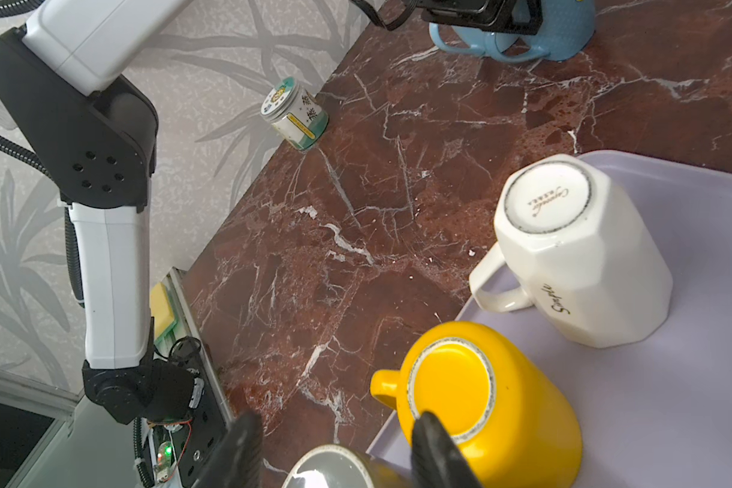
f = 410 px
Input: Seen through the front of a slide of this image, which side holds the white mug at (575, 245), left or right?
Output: right
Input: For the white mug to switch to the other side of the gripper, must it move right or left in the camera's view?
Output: left
